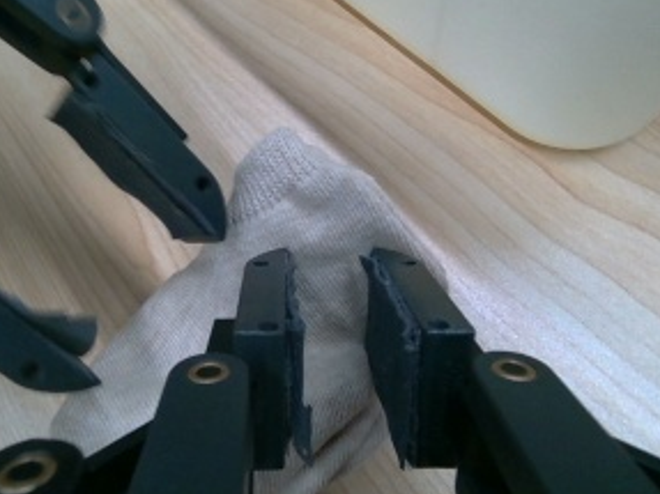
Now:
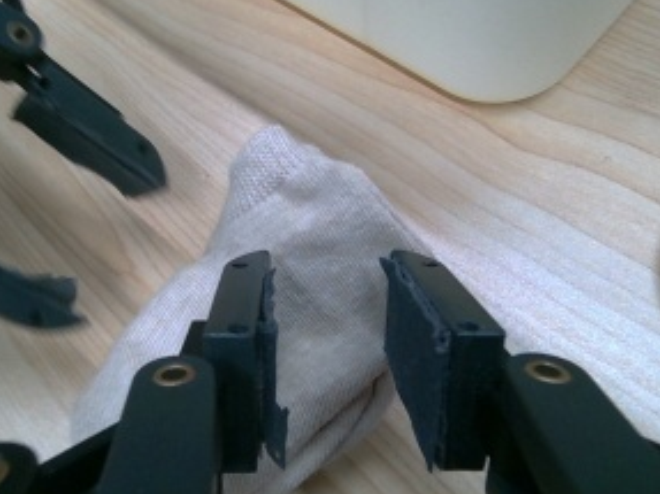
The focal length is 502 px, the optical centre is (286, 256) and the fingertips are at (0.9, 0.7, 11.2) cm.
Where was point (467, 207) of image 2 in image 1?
[517, 255]
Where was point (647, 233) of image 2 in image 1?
out of view
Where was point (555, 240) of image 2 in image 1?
[607, 304]
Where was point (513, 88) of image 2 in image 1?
[581, 136]
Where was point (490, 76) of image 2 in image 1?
[559, 120]
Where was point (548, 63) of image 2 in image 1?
[622, 115]
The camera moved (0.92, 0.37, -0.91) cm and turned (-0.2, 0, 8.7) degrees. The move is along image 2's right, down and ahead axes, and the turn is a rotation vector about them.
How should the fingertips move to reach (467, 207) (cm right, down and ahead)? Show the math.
Match in image 1: (517, 255)
Lens distortion: small
Corrected for the turn = (517, 255) rotated by (0.2, 0, -8.7) degrees = (514, 218)
Parallax in x = 514 − 467 = 47 px
Pixels from centre = 514 − 286 = 228 px
Depth = (focal length × move right − pixels from centre × move ahead) ÷ parallax = (502 × 0.92 − 228 × (-0.91)) ÷ 47 = (461.84 − (-207.48)) ÷ 47 = 669.32 ÷ 47 = 14.2 cm
Right of the camera = (x − centre x) × depth ÷ focal length = (467 − 286) × 14.2 ÷ 502 = 5.1 cm
Down from the camera = (y − centre y) × depth ÷ focal length = (207 − 256) × 14.2 ÷ 502 = -1.4 cm
From the fingertips = (right, down, depth) − fingertips = (5.1, -1.4, 14.2) − (0.9, 0.7, 11.2) = (4.2, -2.1, 3.0) cm
Between the fingers? no
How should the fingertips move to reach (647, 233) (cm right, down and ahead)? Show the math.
Match in image 1: out of view, so can't triangulate
Estimated depth ≈ 13.2 cm
Right of the camera = (x − centre x) × depth ÷ focal length = (647 − 286) × 13.2 ÷ 502 = 9.5 cm
Down from the camera = (y − centre y) × depth ÷ focal length = (233 − 256) × 13.2 ÷ 502 = -0.6 cm
From the fingertips = (right, down, depth) − fingertips = (9.5, -0.6, 13.2) − (0.9, 0.7, 11.2) = (8.6, -1.3, 2.0) cm
Between the fingers? no
